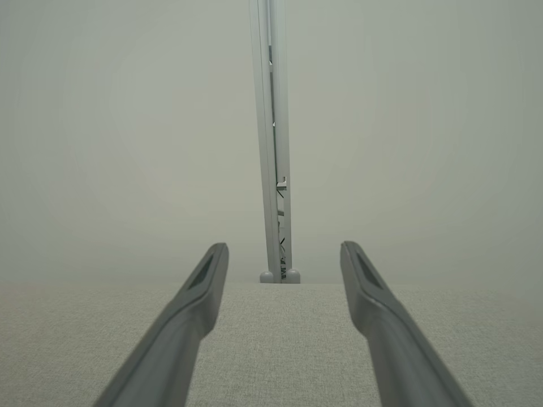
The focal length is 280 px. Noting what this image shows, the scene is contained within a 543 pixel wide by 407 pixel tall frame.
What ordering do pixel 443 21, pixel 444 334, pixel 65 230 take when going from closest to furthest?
pixel 444 334 < pixel 443 21 < pixel 65 230

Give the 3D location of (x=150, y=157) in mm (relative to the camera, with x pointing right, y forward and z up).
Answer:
(-300, 711, 112)

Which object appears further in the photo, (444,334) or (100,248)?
(100,248)

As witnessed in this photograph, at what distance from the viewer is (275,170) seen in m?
0.702

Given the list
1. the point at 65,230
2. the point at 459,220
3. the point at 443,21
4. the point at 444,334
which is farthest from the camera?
the point at 65,230

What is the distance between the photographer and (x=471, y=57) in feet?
1.914

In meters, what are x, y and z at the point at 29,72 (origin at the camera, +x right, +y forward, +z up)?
(-0.579, 0.684, 0.313)

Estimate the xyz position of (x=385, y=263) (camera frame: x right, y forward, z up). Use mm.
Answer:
(304, 721, -160)

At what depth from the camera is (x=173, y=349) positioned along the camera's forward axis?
0.065 meters

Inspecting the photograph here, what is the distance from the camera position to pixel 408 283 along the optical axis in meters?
0.727

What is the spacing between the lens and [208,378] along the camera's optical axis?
269 mm

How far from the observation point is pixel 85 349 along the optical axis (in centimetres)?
31.7

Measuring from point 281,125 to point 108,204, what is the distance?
1.654 feet

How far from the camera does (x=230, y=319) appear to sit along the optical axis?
0.367m

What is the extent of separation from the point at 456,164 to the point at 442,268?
274 millimetres

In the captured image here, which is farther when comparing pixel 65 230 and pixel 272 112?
pixel 65 230

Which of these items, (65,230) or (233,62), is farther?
(65,230)

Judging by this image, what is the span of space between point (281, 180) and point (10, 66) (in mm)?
707

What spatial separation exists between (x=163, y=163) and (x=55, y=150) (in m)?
0.285

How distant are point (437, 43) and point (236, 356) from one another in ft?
2.298

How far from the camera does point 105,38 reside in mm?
650

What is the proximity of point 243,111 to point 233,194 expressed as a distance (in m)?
0.200

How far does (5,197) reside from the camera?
30.60 inches
